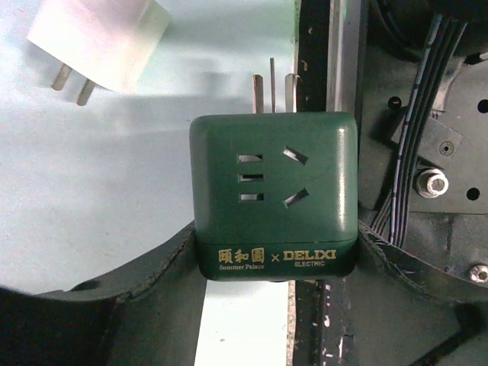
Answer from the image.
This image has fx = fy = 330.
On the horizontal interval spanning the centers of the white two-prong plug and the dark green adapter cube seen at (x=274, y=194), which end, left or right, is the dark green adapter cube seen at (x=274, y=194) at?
Right
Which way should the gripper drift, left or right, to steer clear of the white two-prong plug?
Right
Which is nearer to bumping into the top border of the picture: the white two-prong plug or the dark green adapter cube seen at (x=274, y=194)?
The white two-prong plug
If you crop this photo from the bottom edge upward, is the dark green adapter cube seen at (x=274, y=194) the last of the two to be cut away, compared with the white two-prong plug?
No
